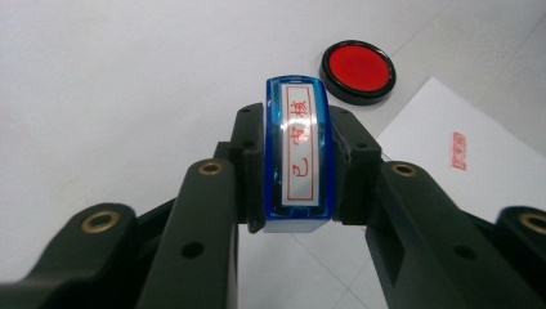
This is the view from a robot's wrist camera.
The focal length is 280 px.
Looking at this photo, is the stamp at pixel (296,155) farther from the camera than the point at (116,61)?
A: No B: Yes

A

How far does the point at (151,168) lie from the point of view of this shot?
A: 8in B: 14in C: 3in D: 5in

A

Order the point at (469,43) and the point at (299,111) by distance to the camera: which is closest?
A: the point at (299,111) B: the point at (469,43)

A

